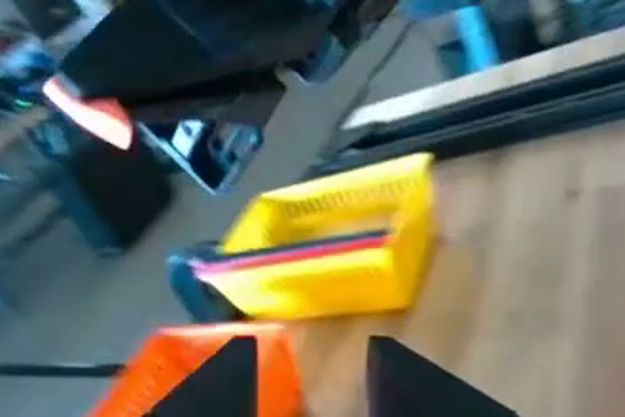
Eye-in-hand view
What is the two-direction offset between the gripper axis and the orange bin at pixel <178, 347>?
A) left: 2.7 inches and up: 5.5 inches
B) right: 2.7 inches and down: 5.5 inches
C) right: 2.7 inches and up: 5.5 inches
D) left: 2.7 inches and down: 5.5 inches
D
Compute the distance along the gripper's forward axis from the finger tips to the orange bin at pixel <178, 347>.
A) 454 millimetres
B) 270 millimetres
B
